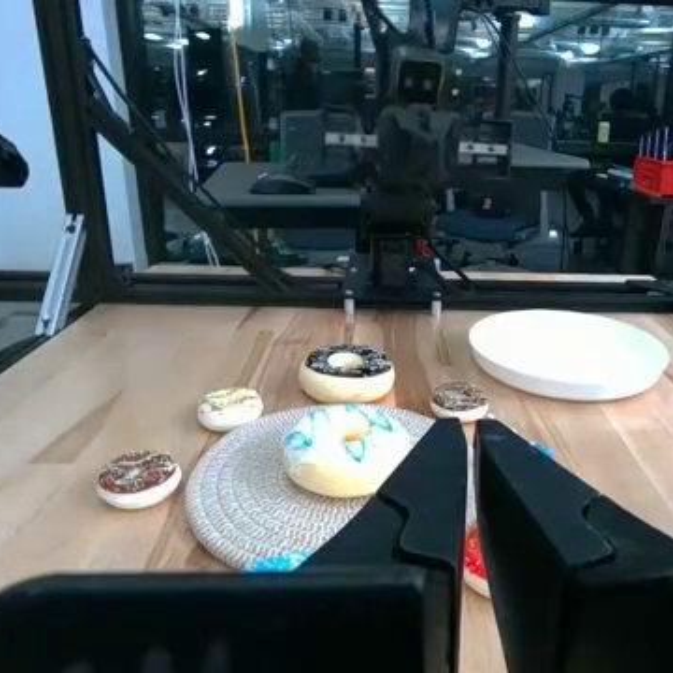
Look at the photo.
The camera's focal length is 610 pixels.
Please tell me the depth of the donut at pixel <344, 374> as seen from the camera. No need to be exact. Answer in a sentence.
The camera sees the donut at pixel <344, 374> at a depth of 51 cm.
Sideways adjustment for the donut at pixel <344, 374>? No need to be exact. Answer in a sentence.
To line the gripper up with the donut at pixel <344, 374>, it needs to move 7 cm left.
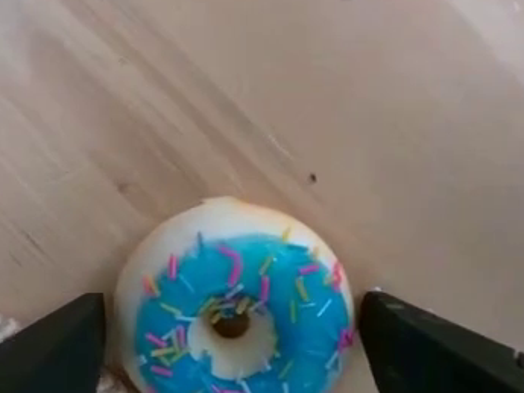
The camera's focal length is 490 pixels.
Please tell me the depth of the blue-iced donut as seen from the camera. No need to be exact. Answer in a sentence.
The camera sees the blue-iced donut at a depth of 10 cm.
